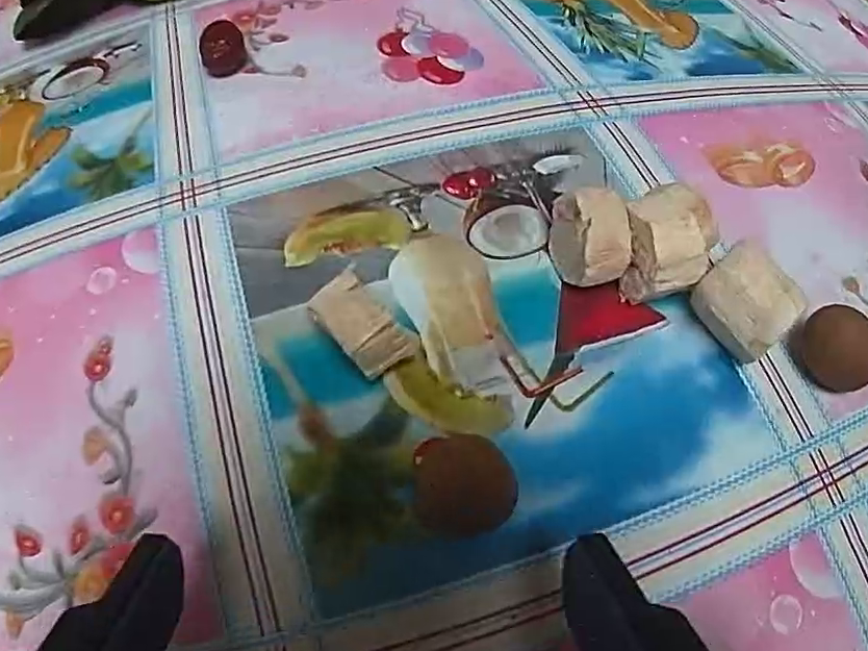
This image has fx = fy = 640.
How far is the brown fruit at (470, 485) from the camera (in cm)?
14.9
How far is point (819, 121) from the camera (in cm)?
20.6
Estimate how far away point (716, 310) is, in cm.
14.6
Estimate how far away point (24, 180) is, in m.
0.21
